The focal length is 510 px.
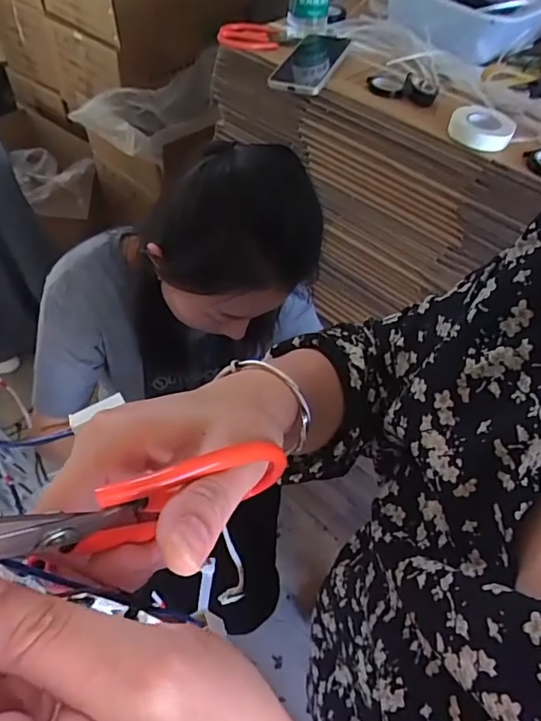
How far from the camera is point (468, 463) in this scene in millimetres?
299

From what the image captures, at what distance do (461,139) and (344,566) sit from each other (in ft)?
1.681

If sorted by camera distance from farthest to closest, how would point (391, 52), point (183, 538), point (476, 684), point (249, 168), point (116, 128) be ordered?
point (116, 128)
point (391, 52)
point (249, 168)
point (476, 684)
point (183, 538)

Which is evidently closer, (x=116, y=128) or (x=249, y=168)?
(x=249, y=168)

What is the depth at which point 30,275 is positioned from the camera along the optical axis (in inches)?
57.70

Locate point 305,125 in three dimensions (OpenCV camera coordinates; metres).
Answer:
(0.052, -0.352, 0.768)

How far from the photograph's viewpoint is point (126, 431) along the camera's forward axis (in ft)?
0.668

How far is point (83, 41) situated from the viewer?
5.273 feet

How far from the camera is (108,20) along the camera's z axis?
151.5 centimetres

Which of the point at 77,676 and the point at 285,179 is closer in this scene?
the point at 77,676

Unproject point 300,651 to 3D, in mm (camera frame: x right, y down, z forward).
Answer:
(75, 713, 1256)

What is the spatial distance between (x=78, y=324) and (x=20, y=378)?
131.7cm

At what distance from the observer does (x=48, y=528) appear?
15.2 cm

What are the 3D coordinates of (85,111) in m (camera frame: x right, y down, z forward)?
(-0.501, -0.675, 1.388)

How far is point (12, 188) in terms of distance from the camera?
1.390 metres

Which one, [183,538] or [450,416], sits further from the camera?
[450,416]

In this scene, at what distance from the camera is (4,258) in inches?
55.15

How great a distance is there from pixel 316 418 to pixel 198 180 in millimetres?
290

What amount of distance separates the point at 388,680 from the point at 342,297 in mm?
680

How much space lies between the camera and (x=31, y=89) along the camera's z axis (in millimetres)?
2005

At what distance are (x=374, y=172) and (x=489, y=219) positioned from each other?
0.179m

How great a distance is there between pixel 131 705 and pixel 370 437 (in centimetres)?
29.9

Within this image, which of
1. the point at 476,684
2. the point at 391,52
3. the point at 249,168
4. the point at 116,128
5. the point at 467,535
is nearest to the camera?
the point at 476,684
